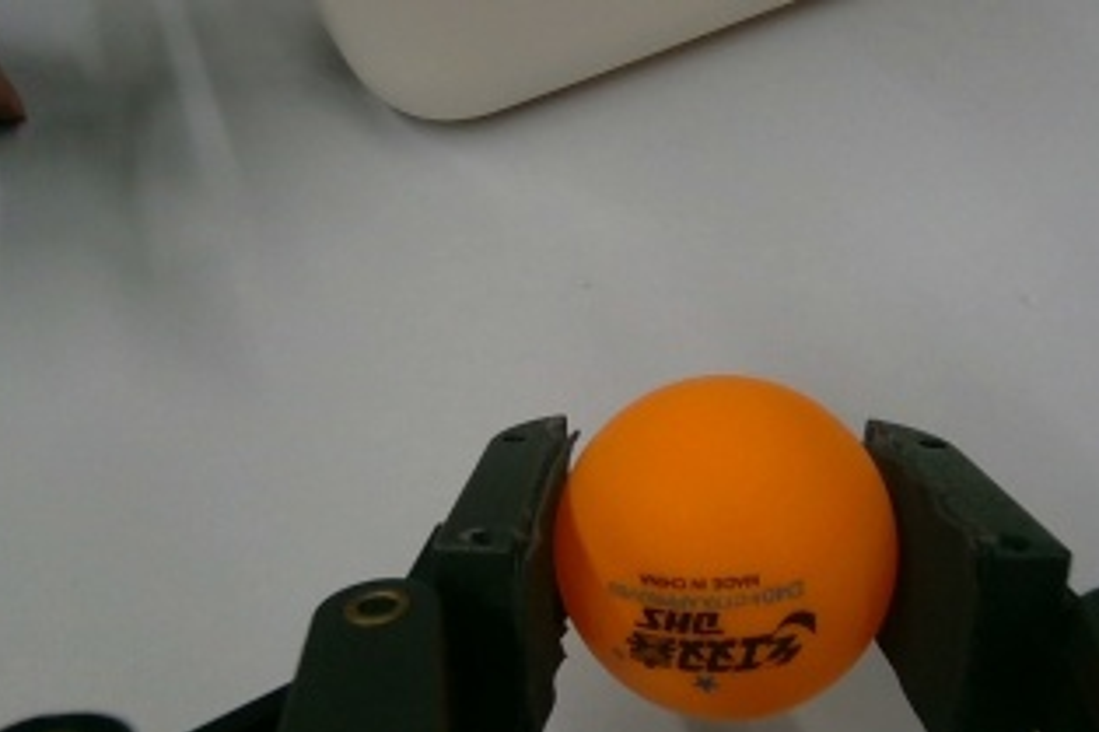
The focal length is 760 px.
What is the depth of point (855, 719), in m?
0.130
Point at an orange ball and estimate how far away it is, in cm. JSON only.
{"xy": [726, 534], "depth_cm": 6.2}
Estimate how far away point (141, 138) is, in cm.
24.0
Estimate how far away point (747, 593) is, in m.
0.061
